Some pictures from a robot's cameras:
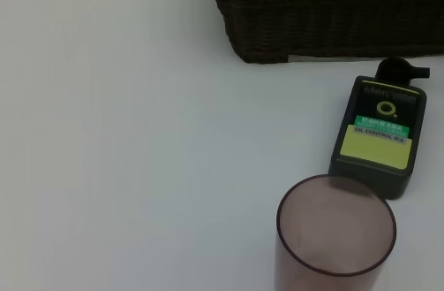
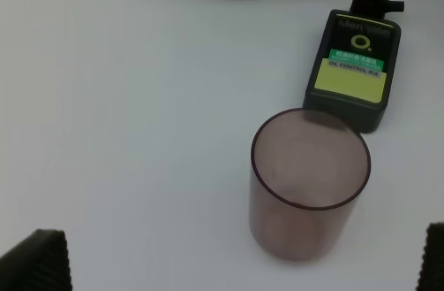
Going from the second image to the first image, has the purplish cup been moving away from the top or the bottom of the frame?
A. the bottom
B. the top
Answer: B. the top
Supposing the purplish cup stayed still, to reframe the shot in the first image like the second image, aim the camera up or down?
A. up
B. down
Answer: B. down
